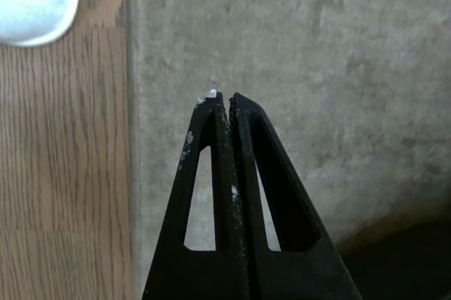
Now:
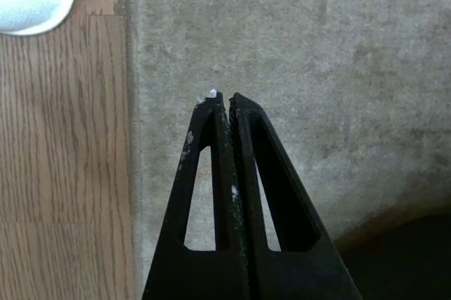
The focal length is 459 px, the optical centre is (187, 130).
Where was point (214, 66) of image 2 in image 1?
[212, 76]
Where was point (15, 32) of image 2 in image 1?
[19, 43]
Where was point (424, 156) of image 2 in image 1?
[416, 166]
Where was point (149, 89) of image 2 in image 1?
[148, 99]
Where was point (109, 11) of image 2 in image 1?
[111, 24]
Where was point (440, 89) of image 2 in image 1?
[430, 100]
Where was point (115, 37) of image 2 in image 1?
[116, 48]
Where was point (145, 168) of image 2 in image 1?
[144, 176]
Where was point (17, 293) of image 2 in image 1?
out of view
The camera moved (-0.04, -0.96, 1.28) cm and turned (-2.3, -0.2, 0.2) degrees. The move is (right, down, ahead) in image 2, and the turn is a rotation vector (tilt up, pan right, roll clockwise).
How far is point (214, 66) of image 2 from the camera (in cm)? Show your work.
Same point in image 1: (212, 76)
Lens distortion: small
Corrected for the turn = (212, 76) rotated by (2.3, 0.2, -0.2) degrees = (214, 57)
Shift in y = 57 - 66 = -9 px, too small to triangulate
Depth by eye ≈ 45.5 cm
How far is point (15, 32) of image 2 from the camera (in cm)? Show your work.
Same point in image 1: (19, 43)
Lens distortion: small
Corrected for the turn = (19, 43) rotated by (2.3, 0.2, -0.2) degrees = (19, 24)
Shift in y = 24 - 32 = -8 px, too small to triangulate
Depth by eye ≈ 44.2 cm
